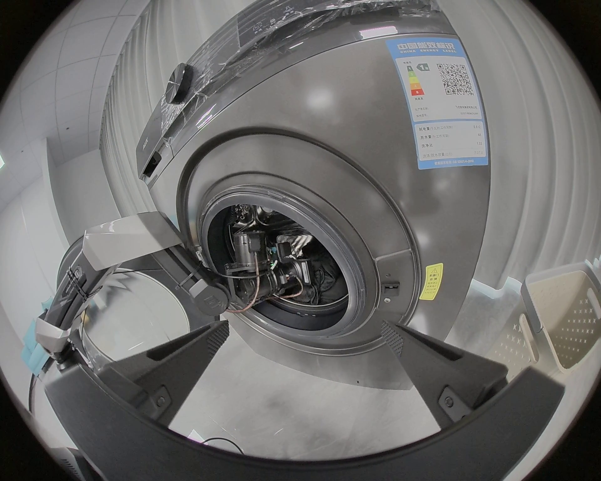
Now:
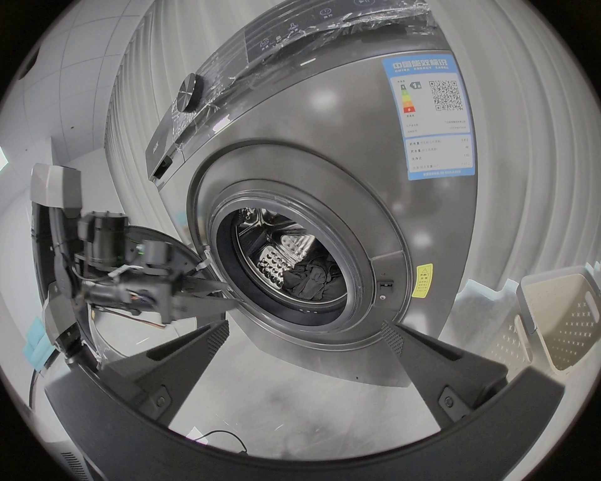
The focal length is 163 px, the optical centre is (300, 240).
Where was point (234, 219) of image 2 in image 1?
[226, 218]
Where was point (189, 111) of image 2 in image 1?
[178, 103]
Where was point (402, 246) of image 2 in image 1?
[410, 244]
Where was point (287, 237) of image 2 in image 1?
[283, 237]
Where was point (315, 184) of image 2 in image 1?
[313, 176]
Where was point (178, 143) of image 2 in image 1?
[167, 138]
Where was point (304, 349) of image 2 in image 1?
[302, 353]
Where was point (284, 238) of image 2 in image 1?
[280, 238]
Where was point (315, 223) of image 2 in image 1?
[313, 219]
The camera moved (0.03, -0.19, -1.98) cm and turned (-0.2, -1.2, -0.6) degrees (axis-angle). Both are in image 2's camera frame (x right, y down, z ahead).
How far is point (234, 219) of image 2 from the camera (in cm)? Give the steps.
Same point in image 1: (226, 218)
Lens distortion: small
Without the rotation = (226, 218) rotated by (0.2, 1.2, 0.6) degrees = (230, 217)
Shift in x = 230 − 234 = -4 px, too small to triangulate
Depth ≈ 32.4 cm
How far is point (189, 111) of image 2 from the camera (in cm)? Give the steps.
Same point in image 1: (178, 103)
Lens distortion: too large to triangulate
Depth ≈ 16.4 cm
